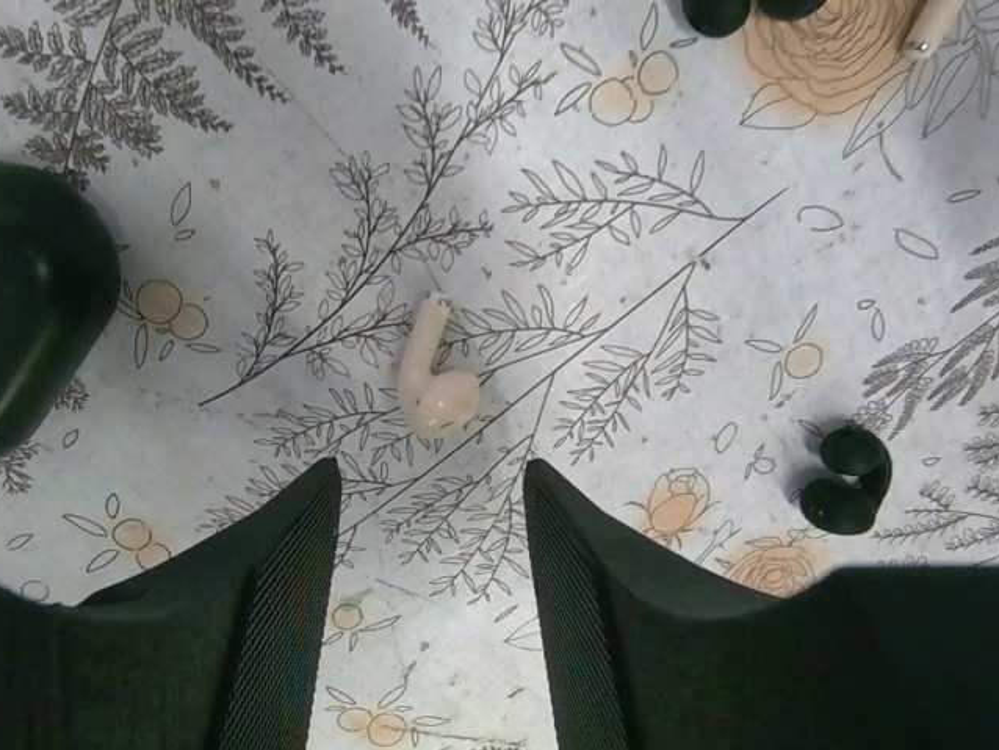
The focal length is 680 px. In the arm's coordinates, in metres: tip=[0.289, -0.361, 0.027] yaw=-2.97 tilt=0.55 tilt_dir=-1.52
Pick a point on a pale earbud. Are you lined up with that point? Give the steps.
Pale earbud: at (439, 395)
Spot straight below the gripper: (431, 442)
Offset right in the picture ≈ 0.002 m
Offset up in the picture ≈ 0.013 m
Picture right, in the arm's axes = (cos(yaw), sin(yaw)) = (cos(-2.97), sin(-2.97)) = (-0.985, -0.171)
Picture up, in the arm's axes = (-sin(yaw), cos(yaw)) = (0.171, -0.985)
Move = offset right × picture right + offset up × picture up = 0.002 × (-0.985, -0.171) + 0.013 × (0.171, -0.985) = (0.000, -0.013) m
Target = tip + move = (0.289, -0.361) + (0.000, -0.013) = (0.289, -0.374) m
Length of the move = √(0.000² + (-0.013)²) = 0.013 m
Lined up (within 0.02 m)? 0.013 < 0.02, so yes
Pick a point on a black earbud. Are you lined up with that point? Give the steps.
Black earbud: at (840, 504)
Spot straight below the gripper: (431, 442)
Offset right in the picture ≈ 0.101 m
Offset up in the picture ≈ -0.015 m
Picture right, in the arm's axes = (cos(yaw), sin(yaw)) = (cos(-2.97), sin(-2.97)) = (-0.985, -0.171)
Picture up, in the arm's axes = (-sin(yaw), cos(yaw)) = (0.171, -0.985)
Move = offset right × picture right + offset up × picture up = 0.101 × (-0.985, -0.171) + (-0.015) × (0.171, -0.985) = (-0.102, -0.002) m
Target = tip + move = (0.289, -0.361) + (-0.102, -0.002) = (0.187, -0.363) m
Length of the move = √((-0.102)² + (-0.002)²) = 0.102 m
Lined up (within 0.02 m)? 0.102 ≥ 0.02, so no
